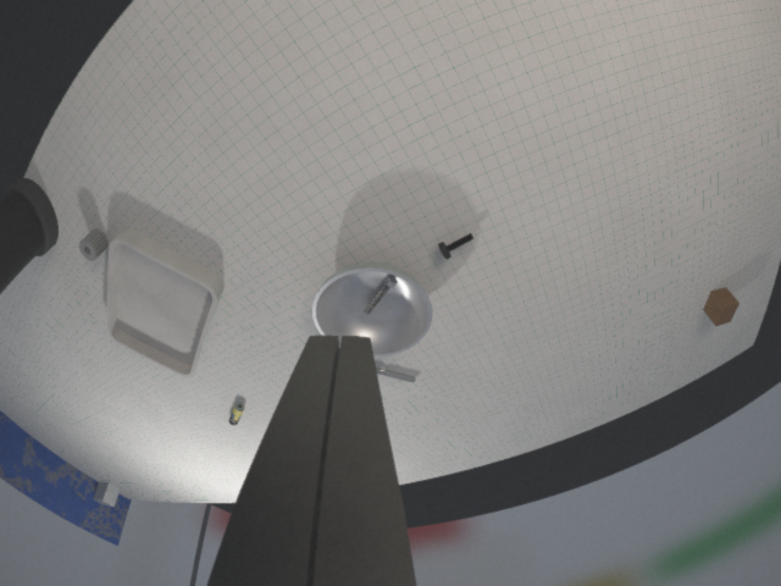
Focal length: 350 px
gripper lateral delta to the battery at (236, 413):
19.1 cm to the left.
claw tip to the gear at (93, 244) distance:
31.7 cm.
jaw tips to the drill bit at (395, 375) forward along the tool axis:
18.4 cm.
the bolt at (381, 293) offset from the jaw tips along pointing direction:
17.3 cm.
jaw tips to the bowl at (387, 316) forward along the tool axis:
18.2 cm.
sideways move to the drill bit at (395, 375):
2.1 cm to the right.
